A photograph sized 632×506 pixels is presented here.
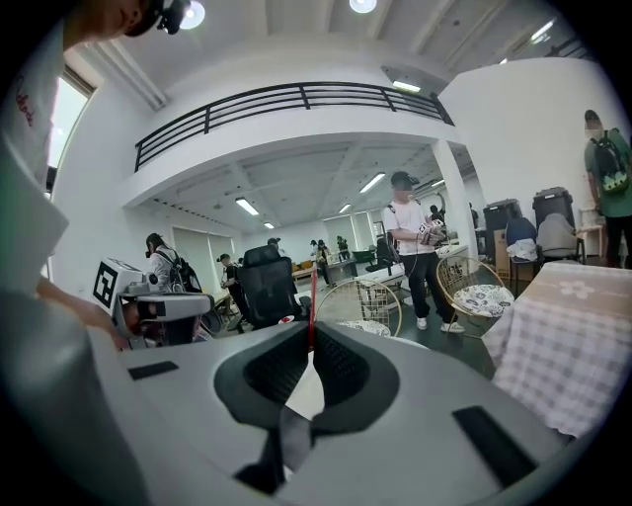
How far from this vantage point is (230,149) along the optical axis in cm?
147.6

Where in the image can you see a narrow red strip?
(313,296)

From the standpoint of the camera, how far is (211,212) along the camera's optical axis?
369.8 centimetres

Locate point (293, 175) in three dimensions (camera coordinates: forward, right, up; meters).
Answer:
(3.004, -0.447, 1.618)

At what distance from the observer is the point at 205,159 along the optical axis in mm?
1448

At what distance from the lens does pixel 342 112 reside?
1590 millimetres

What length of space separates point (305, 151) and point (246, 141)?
1.087 m

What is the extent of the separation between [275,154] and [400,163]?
3095mm

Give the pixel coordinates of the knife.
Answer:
[312, 346]

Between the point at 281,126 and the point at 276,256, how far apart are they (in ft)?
5.250

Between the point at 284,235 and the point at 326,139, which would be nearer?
the point at 326,139

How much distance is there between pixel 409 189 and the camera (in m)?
1.159

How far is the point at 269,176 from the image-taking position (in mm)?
2804

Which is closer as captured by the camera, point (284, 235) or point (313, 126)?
point (313, 126)

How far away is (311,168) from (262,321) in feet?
9.469

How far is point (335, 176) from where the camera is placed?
3302 mm

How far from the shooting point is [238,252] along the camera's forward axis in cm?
459.1

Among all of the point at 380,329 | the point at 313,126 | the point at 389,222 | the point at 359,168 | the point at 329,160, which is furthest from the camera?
the point at 359,168

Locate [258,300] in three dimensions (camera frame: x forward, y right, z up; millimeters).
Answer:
(1301, -524, -473)
